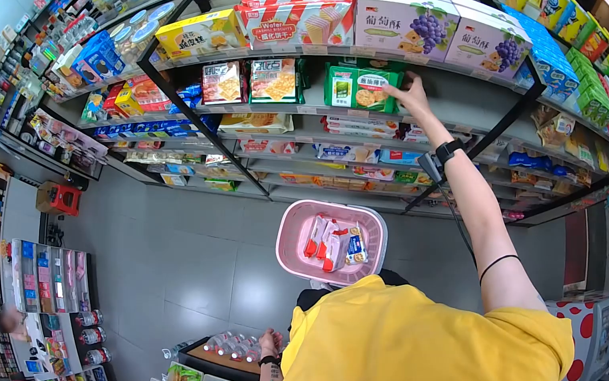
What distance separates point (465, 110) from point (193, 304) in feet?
6.501

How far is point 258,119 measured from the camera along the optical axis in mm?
790

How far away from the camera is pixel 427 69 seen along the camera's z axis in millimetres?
651

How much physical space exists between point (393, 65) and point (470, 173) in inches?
12.91

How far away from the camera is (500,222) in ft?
1.079

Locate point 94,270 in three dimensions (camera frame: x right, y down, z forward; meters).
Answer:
(-2.085, 0.797, 1.662)

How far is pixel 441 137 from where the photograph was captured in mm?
447

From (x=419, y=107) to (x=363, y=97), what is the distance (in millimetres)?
151

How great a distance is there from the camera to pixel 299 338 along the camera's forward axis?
1.480ft

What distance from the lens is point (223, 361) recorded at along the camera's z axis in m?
1.099

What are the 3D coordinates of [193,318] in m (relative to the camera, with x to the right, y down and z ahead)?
(-0.836, 0.962, 1.532)

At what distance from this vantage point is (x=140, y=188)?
1.778 meters

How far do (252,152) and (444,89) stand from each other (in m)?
0.781

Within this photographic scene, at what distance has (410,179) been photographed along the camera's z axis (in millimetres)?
1061

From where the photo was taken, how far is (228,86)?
2.064 ft

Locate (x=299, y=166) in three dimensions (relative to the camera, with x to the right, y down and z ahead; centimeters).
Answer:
(-2.5, -11.3, 115.6)

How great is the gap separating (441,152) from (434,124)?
6.0 centimetres

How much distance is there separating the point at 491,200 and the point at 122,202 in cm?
246.8
